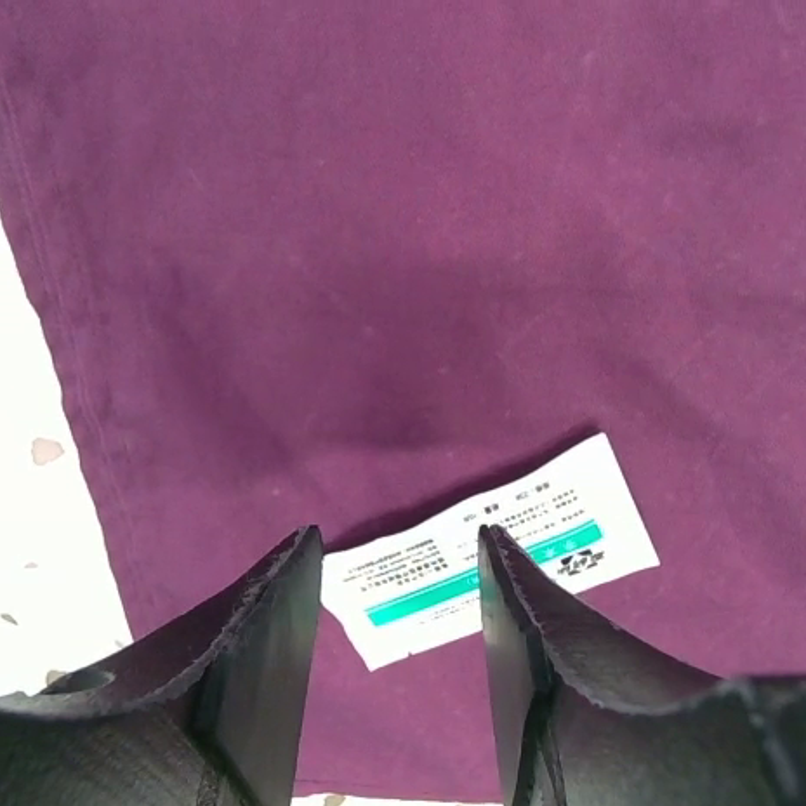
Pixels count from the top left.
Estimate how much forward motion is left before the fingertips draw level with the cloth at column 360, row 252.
Something like 5 cm.
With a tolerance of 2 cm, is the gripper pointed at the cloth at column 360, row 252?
No.
